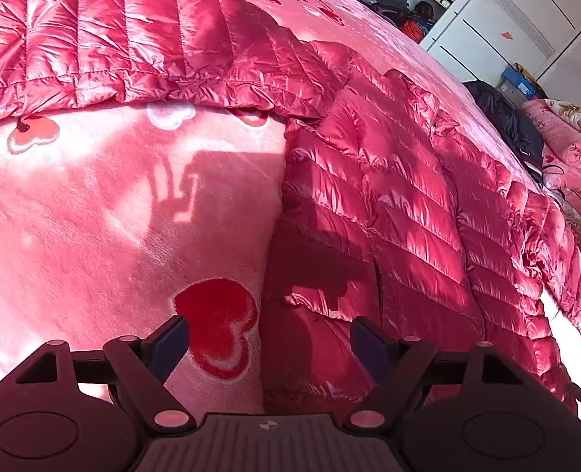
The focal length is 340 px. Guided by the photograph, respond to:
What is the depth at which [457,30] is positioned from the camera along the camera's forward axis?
6.551 ft

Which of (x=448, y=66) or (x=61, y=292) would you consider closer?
(x=61, y=292)

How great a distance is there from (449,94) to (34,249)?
3.448 feet

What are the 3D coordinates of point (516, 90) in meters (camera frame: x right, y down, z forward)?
(1.689, -1.087, 1.912)

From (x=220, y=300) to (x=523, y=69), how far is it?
9.006 ft

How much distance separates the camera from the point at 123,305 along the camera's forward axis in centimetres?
17.5

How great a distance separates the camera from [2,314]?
5.10 inches

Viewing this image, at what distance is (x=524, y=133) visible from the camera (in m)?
1.131

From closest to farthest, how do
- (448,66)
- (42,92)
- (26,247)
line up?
(26,247) < (42,92) < (448,66)

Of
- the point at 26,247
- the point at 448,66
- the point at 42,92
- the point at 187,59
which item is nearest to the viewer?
the point at 26,247

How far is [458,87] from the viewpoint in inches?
45.69

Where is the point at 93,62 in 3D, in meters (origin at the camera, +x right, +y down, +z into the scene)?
(-0.163, -0.148, 0.219)

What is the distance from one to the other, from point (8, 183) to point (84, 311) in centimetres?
11.0

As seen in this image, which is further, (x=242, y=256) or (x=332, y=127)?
(x=332, y=127)

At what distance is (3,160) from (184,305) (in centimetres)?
17.3

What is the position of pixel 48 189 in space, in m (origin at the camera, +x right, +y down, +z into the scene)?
(-0.163, -0.033, 0.183)

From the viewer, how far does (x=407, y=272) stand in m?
0.260

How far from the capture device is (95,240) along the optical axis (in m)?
0.185

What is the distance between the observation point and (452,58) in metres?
2.166

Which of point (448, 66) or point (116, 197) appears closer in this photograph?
point (116, 197)

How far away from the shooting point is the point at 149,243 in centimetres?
20.5

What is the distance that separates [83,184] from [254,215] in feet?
0.433

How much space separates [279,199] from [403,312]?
0.137 metres
